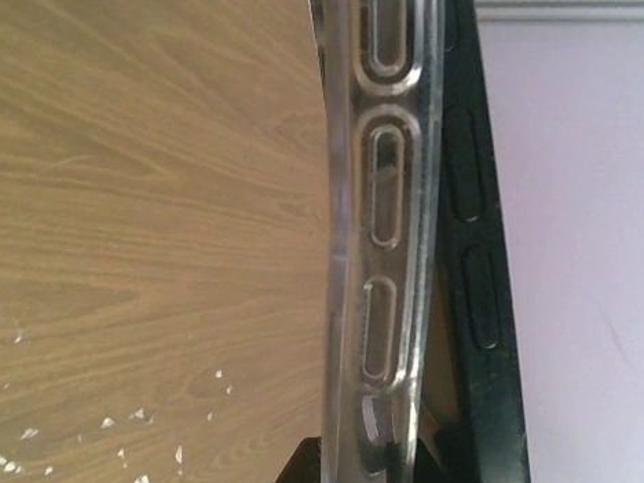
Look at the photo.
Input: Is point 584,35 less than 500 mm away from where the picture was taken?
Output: No.
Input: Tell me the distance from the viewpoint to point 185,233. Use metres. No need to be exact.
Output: 0.35 m.
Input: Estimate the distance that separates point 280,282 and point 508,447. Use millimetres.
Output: 408 mm.
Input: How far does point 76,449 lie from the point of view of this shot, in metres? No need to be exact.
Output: 0.29 m.
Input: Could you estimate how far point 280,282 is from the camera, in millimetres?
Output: 468 mm.
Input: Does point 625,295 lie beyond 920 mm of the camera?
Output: No.
